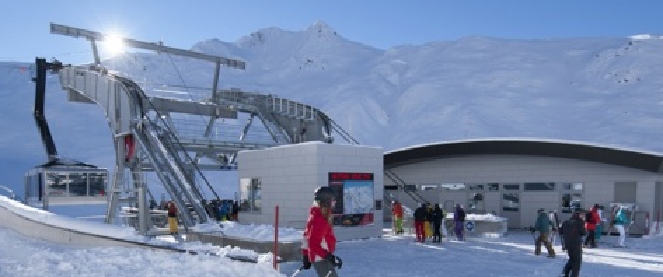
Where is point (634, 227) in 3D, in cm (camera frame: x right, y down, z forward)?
(1174, 348, 2042)

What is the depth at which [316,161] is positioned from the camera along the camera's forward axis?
16946 mm

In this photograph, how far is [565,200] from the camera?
73.3 feet

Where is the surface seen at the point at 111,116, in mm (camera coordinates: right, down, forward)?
(-9334, -907, 21677)

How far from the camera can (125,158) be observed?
2094 cm

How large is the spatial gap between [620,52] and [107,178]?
7544 centimetres

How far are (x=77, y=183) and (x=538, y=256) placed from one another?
74.3 ft

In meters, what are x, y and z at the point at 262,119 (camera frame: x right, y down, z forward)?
(-3.94, -1.06, 29.43)

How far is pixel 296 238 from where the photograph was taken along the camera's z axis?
1288 centimetres

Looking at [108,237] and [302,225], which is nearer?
[108,237]

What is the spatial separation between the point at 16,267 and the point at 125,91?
473 inches

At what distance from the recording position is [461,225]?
1879 centimetres

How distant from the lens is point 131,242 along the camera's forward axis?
38.1 feet

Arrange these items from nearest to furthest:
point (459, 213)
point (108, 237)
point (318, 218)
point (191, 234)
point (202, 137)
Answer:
point (318, 218)
point (108, 237)
point (191, 234)
point (459, 213)
point (202, 137)

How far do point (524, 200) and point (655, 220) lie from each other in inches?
195

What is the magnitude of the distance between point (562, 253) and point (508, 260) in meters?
2.49

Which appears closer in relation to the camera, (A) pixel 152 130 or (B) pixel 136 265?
(B) pixel 136 265

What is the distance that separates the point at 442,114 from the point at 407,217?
49390 mm

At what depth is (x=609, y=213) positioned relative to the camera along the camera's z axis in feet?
68.2

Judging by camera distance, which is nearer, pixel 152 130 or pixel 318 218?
pixel 318 218

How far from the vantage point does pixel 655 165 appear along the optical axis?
20.0m

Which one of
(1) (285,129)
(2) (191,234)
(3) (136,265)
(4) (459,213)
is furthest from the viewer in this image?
(1) (285,129)

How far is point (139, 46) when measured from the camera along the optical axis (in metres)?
25.8
